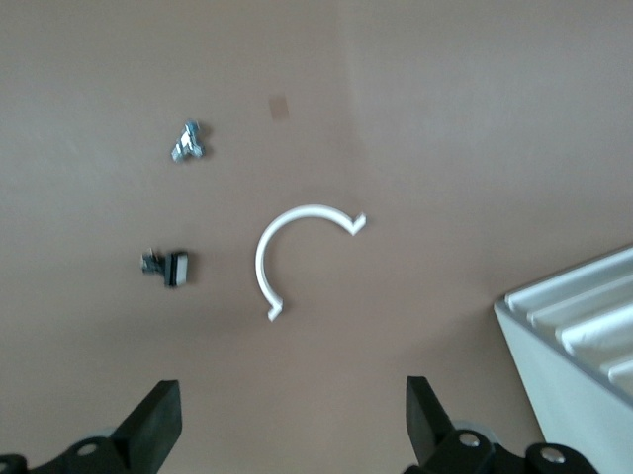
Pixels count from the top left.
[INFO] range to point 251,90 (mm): 519
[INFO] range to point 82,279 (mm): 565
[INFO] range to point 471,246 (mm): 550
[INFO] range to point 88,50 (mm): 513
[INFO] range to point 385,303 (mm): 565
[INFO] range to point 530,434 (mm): 598
